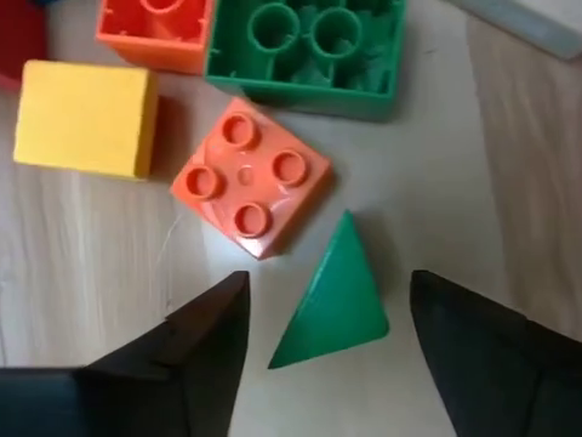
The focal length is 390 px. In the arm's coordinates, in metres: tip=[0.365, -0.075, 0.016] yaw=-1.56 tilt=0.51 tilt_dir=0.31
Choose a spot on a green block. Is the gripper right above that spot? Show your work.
Green block: at (340, 319)
Spot straight below the gripper: (329, 290)
Error right in the picture ≈ 0.004 m
Error up in the picture ≈ -0.005 m
Picture right, in the arm's axes = (cos(yaw), sin(yaw)) = (cos(-1.56), sin(-1.56)) = (0.011, -1.000)
Picture up, in the arm's axes = (-sin(yaw), cos(yaw)) = (1.000, 0.011)
Move = error right × picture right + error up × picture up = 0.004 × (0.011, -1.000) + (-0.005) × (1.000, 0.011) = (-0.005, -0.004) m
Target = tip + move = (0.365, -0.075) + (-0.005, -0.004) = (0.360, -0.079) m
Distance to move = √((-0.005)² + (-0.004)²) = 0.006 m
Lined up (within 0.02 m)? 0.006 < 0.02, so yes
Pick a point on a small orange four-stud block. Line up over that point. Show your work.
Small orange four-stud block: at (250, 180)
Spot straight below the gripper: (329, 290)
Error right in the picture ≈ -0.018 m
Error up in the picture ≈ 0.029 m
Picture right, in the arm's axes = (cos(yaw), sin(yaw)) = (cos(-1.56), sin(-1.56)) = (0.011, -1.000)
Picture up, in the arm's axes = (-sin(yaw), cos(yaw)) = (1.000, 0.011)
Move = error right × picture right + error up × picture up = -0.018 × (0.011, -1.000) + 0.029 × (1.000, 0.011) = (0.029, 0.018) m
Target = tip + move = (0.365, -0.075) + (0.029, 0.018) = (0.394, -0.057) m
Distance to move = √(0.029² + 0.018²) = 0.034 m
Lined up before moving (within 0.02 m)? 0.034 ≥ 0.02, so no
